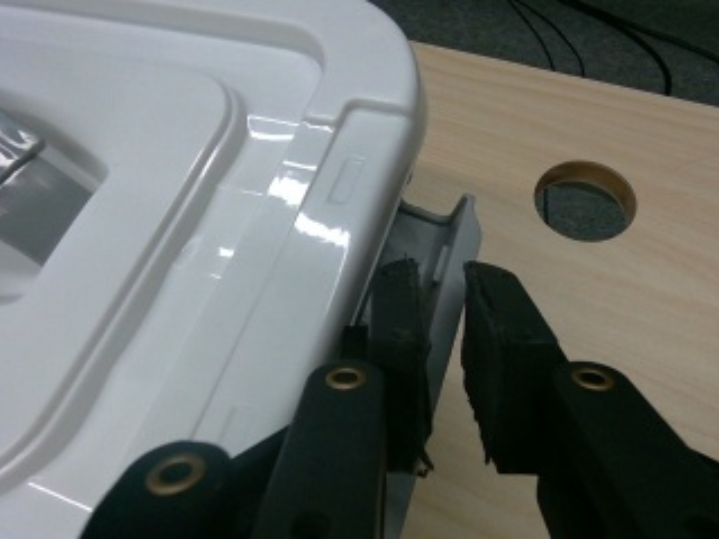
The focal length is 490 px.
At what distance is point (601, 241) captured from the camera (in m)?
0.231

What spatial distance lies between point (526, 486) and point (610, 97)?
21.5cm

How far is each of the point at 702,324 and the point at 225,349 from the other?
0.204 meters

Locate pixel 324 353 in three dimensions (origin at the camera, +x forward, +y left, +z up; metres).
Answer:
(0.087, 0.006, -0.015)

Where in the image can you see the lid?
[149, 225]

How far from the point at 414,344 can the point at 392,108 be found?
2.54 inches

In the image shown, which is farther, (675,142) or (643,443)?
(675,142)

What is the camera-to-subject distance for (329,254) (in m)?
0.094

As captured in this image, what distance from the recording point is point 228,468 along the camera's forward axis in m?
0.059

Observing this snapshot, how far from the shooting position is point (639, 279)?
0.701 feet

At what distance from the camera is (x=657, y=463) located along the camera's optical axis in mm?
52

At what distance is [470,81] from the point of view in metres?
0.290

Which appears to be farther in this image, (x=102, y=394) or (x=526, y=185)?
(x=526, y=185)

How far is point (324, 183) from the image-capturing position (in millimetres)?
105

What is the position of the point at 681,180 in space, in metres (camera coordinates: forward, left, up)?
(0.234, -0.164, 0.045)

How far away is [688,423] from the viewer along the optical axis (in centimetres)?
18.3

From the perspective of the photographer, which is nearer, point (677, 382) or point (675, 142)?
point (677, 382)
